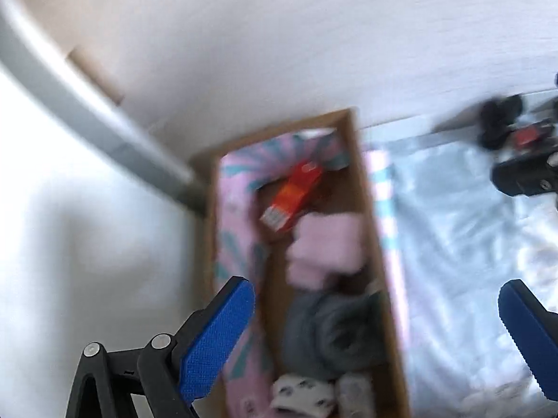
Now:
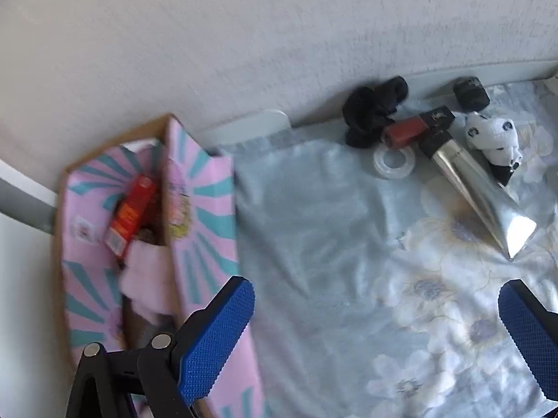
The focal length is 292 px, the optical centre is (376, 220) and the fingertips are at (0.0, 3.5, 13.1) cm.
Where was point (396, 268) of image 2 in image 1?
[524, 241]
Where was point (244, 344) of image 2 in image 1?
[400, 306]
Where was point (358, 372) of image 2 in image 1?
[492, 327]
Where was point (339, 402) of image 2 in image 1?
[474, 356]
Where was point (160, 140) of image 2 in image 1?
[338, 129]
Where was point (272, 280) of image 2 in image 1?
[426, 252]
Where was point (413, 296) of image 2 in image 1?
[535, 264]
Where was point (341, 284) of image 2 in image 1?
[482, 254]
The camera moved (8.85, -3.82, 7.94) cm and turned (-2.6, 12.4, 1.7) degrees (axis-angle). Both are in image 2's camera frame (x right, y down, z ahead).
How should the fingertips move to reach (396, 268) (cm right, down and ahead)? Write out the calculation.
In image 1: (524, 241)
Lens distortion: too large to triangulate
Depth by eye ≈ 28.2 cm
Right of the camera = (x − centre x) × depth ÷ focal length = (396 − 376) × 28.2 ÷ 292 = 1.9 cm
Down from the camera = (y − centre y) × depth ÷ focal length = (268 − 220) × 28.2 ÷ 292 = 4.6 cm
Offset = (right, down, depth) − fingertips = (1.9, 4.6, 28.2) − (0.0, 3.5, 13.1) = (1.9, 1.1, 15.1) cm
Would closing now pinch that exact spot? no
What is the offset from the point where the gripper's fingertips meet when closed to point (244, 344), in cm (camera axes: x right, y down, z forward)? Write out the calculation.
In image 1: (400, 306)
Lens distortion: too large to triangulate
Depth by eye ≈ 24.3 cm
Right of the camera ≈ -12.7 cm
Down from the camera ≈ 12.0 cm
Offset = (right, down, depth) − fingertips = (-12.7, 12.0, 24.3) − (0.0, 3.5, 13.1) = (-12.7, 8.5, 11.2) cm
Would closing now pinch that exact spot? no
